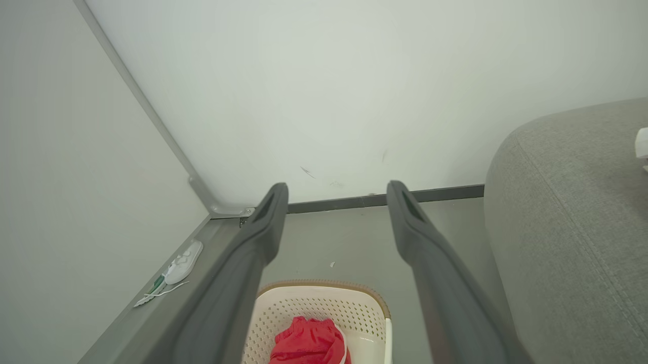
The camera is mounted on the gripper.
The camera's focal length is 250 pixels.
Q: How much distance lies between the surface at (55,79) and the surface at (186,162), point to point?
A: The distance separating the surface at (55,79) and the surface at (186,162) is roughly 416 mm.
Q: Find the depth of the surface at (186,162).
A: The camera is separated from the surface at (186,162) by 937 mm.
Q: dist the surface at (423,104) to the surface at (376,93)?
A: The Euclidean distance from the surface at (423,104) to the surface at (376,93) measures 119 mm.
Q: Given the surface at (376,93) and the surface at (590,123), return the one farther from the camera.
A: Measured from the camera, the farther of the surface at (376,93) and the surface at (590,123) is the surface at (376,93).
